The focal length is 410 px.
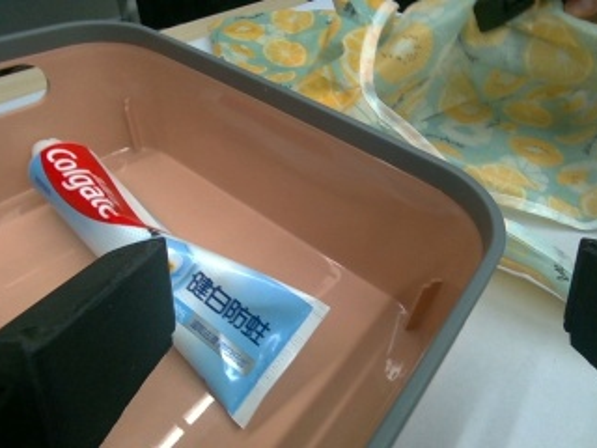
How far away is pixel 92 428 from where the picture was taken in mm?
66

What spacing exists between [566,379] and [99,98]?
1.040 feet

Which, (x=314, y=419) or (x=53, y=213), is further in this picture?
(x=53, y=213)

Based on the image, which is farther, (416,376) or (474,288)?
(474,288)

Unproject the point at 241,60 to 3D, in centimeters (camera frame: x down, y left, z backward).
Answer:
(-16.4, 5.6, -41.3)

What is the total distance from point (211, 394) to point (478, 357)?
0.431ft

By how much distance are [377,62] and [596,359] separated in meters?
0.224

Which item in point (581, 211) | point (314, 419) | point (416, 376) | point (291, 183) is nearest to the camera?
point (416, 376)

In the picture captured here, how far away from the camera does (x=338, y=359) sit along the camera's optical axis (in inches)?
7.74

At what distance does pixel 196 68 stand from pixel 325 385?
0.598 feet

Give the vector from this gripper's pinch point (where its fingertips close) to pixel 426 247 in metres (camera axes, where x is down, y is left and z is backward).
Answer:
(0.003, -0.041, -0.074)

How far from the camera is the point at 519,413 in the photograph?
180 millimetres

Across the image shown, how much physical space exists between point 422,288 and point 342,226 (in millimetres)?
55

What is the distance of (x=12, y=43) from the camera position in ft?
0.756

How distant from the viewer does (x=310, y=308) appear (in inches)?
6.96

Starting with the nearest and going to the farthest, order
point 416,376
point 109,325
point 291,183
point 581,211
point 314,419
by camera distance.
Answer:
point 109,325, point 416,376, point 314,419, point 291,183, point 581,211

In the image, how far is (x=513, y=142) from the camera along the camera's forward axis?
32.1 cm

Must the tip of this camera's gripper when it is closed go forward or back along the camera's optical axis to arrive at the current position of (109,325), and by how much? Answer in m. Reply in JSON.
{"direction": "back", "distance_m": 0.044}

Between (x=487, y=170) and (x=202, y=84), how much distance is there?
0.214m

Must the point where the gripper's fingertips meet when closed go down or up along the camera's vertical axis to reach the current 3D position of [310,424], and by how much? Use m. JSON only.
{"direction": "down", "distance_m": 0.080}

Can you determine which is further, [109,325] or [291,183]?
[291,183]

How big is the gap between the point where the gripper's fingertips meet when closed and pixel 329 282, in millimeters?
118

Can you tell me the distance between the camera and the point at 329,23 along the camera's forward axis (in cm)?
47.8

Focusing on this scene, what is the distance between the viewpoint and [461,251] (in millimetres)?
166

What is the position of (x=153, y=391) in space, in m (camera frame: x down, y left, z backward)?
(0.074, 0.064, -0.186)

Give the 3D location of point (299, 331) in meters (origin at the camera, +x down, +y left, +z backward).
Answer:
(0.046, -0.001, -0.174)

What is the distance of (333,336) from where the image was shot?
205 mm
